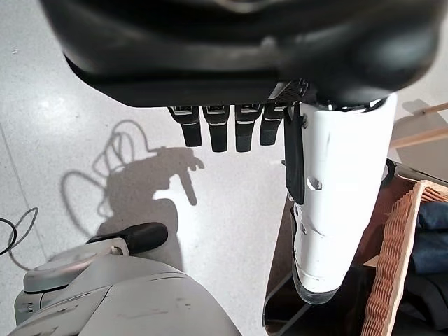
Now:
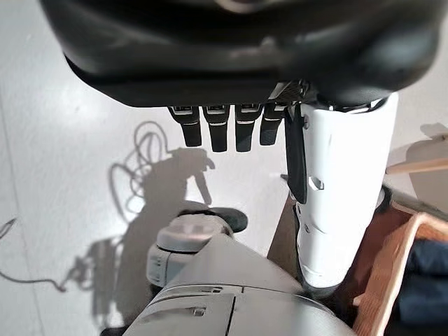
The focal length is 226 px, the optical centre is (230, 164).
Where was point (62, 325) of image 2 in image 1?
out of view
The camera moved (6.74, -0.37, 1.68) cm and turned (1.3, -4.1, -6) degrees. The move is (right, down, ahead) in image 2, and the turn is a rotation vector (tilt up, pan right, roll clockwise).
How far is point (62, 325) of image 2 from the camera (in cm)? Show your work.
Match in image 1: out of view, so can't triangulate
Depth ≈ 52.0 cm
